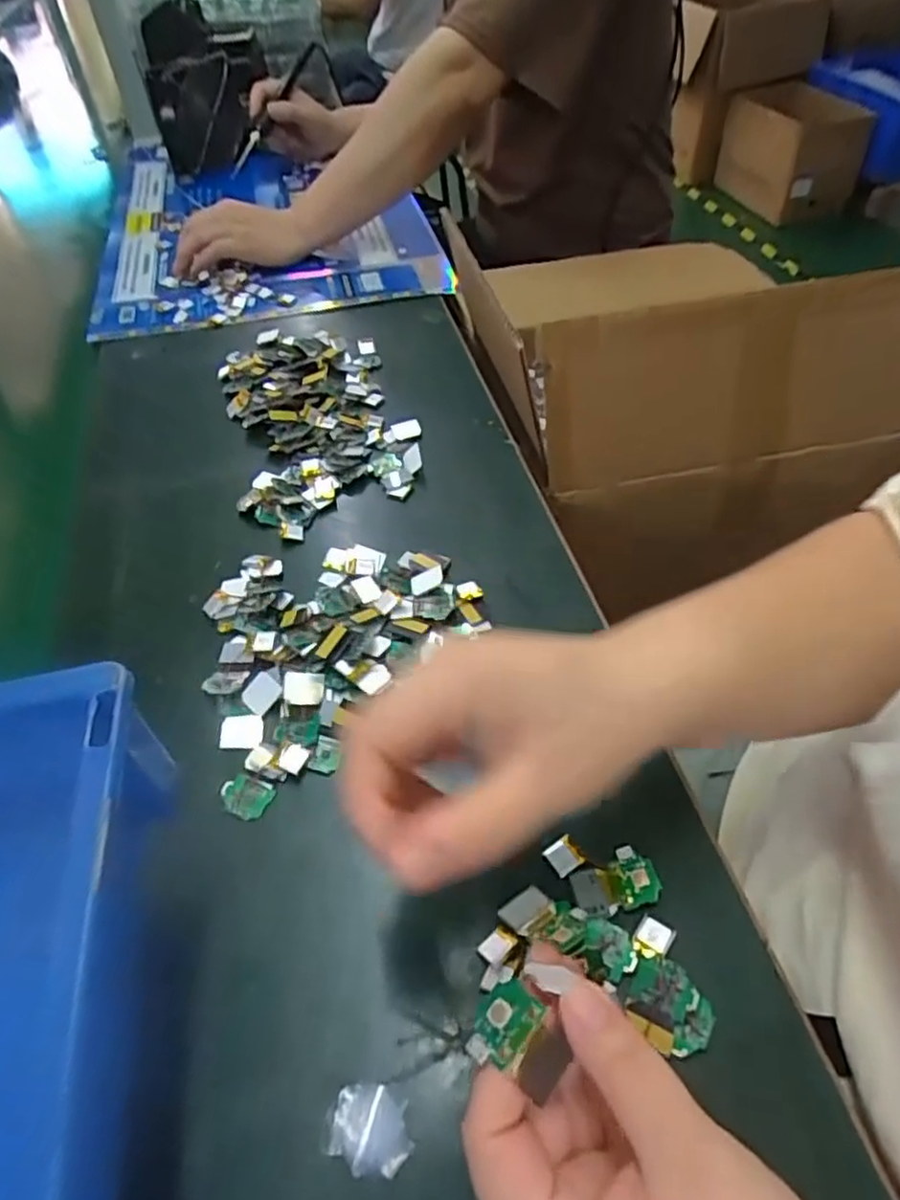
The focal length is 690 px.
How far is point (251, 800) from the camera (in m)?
0.349
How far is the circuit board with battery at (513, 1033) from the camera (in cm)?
21.8
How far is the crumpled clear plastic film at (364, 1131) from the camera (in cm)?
26.2
